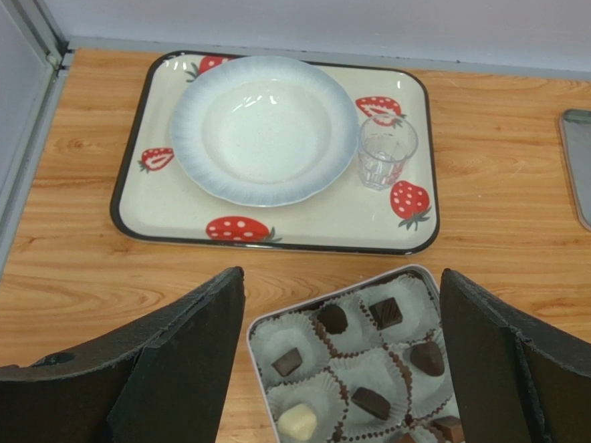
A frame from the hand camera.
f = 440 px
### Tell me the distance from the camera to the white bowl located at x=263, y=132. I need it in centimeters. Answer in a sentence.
The distance between the lens and the white bowl located at x=263, y=132 is 52.2cm.

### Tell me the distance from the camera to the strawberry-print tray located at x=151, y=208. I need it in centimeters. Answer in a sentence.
The distance between the lens and the strawberry-print tray located at x=151, y=208 is 49.1cm.

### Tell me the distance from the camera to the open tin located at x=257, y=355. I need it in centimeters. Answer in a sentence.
The distance between the lens and the open tin located at x=257, y=355 is 40.0cm.

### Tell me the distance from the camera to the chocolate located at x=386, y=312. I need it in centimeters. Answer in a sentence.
The distance between the lens and the chocolate located at x=386, y=312 is 41.3cm.

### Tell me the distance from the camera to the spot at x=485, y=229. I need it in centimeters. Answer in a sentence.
The distance between the lens and the spot at x=485, y=229 is 48.7cm.

